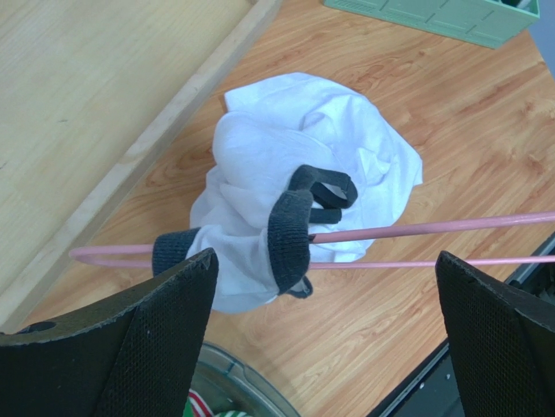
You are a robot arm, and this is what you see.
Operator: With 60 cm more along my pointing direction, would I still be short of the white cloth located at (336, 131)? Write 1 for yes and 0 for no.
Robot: 0
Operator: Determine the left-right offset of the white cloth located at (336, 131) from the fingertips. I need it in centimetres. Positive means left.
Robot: -0.9
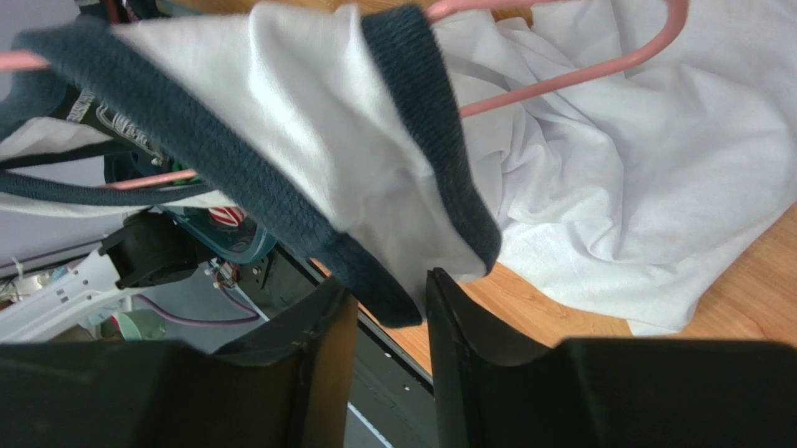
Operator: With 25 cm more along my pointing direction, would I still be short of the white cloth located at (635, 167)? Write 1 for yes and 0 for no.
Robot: 0
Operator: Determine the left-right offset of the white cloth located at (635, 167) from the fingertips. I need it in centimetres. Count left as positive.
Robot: -15.2
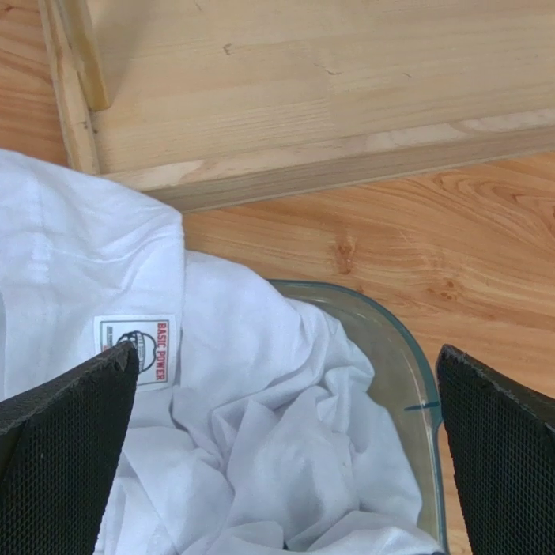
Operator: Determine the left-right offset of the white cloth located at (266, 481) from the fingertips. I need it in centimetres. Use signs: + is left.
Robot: 0.9
